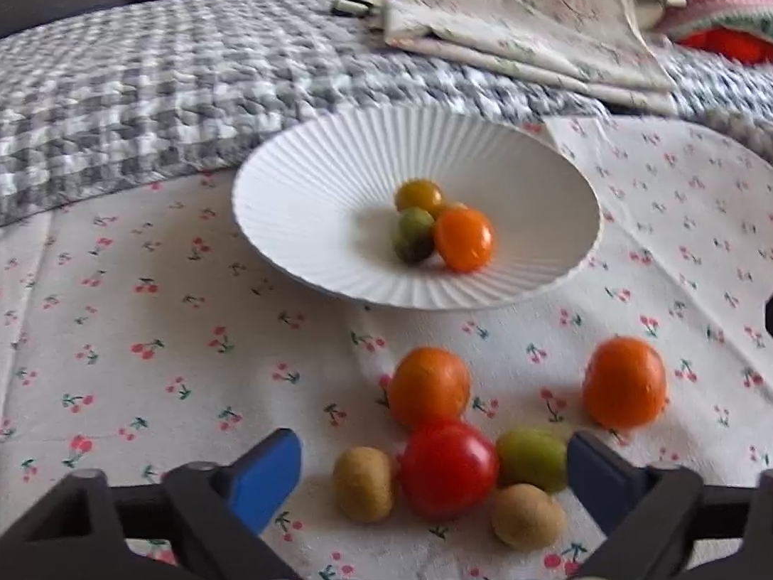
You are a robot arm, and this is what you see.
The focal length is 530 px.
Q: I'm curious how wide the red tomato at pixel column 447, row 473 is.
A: 1.5 inches
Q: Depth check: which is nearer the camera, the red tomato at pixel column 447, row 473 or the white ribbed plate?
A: the red tomato
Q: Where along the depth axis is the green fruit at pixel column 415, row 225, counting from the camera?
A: 11.4 inches
